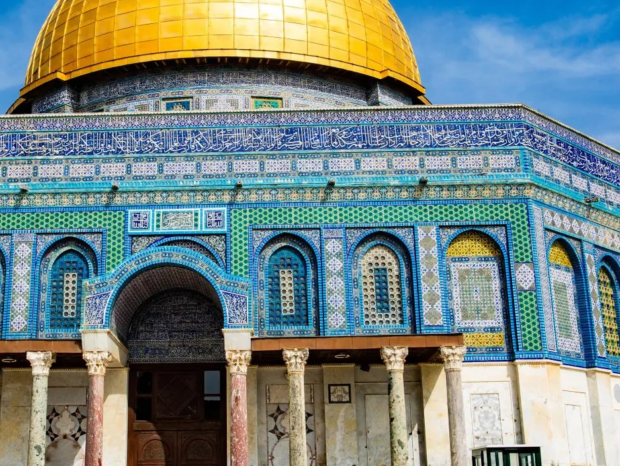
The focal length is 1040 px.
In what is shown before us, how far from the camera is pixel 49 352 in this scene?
641 inches

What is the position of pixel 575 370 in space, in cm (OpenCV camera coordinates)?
(458, 238, 1854)

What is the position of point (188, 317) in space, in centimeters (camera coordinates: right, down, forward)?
(-217, 151, 1855)

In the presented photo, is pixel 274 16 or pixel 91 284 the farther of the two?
pixel 274 16

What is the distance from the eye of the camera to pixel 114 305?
16770 millimetres

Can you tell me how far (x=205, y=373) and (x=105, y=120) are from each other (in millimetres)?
4927

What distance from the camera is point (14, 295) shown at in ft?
58.3

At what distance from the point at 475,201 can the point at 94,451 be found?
7806 mm

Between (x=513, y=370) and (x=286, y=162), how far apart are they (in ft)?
17.3

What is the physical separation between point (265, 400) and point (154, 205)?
3.91m

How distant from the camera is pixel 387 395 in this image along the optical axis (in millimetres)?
17785

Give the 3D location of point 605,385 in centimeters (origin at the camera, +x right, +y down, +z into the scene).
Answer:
(517, 267, 1887)

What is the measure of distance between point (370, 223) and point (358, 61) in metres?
6.14

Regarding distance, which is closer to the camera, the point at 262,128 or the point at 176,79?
the point at 262,128

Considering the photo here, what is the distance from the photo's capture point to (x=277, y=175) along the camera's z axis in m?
18.5

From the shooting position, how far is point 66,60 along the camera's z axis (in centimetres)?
2342

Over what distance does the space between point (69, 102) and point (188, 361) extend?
26.0 ft

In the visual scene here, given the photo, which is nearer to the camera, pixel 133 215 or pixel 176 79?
pixel 133 215

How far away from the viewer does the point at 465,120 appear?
62.4ft

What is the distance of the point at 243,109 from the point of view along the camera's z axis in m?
20.6

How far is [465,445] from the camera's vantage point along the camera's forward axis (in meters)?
16.6
